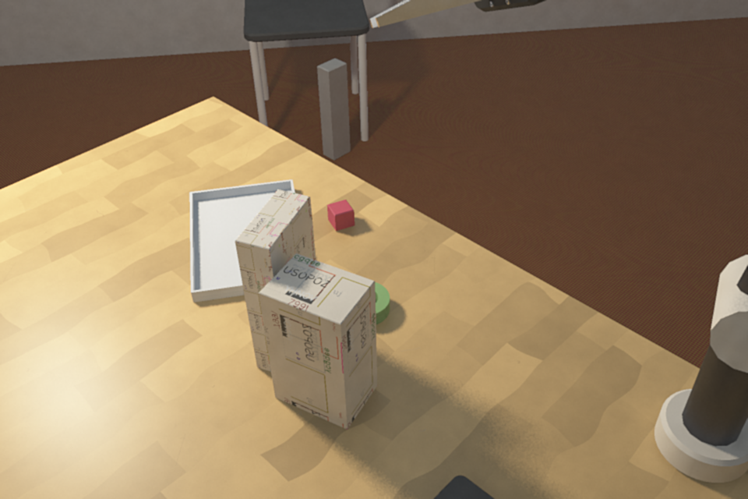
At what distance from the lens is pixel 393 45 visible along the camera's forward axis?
353.0 centimetres

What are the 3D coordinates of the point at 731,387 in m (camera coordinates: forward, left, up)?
(0.651, -0.312, -0.120)

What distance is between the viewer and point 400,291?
0.922 meters

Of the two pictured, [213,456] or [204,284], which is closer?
[213,456]

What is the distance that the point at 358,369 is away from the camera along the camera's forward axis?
739 mm

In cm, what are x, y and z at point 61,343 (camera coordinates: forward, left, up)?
(86.4, 36.2, -10.9)

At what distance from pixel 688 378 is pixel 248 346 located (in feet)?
1.598

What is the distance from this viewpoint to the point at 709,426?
27.13 inches

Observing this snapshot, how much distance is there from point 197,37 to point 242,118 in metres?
2.408

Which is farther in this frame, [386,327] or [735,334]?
[386,327]

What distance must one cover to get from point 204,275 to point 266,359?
185 millimetres

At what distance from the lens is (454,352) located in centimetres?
84.4

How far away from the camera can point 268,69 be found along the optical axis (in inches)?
132.27

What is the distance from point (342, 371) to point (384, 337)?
162 millimetres

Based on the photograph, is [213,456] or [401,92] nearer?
[213,456]

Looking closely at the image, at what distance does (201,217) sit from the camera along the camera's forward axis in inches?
40.84

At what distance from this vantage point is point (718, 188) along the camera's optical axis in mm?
2610

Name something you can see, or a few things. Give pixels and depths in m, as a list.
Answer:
- box [321,338]: 0.693 m
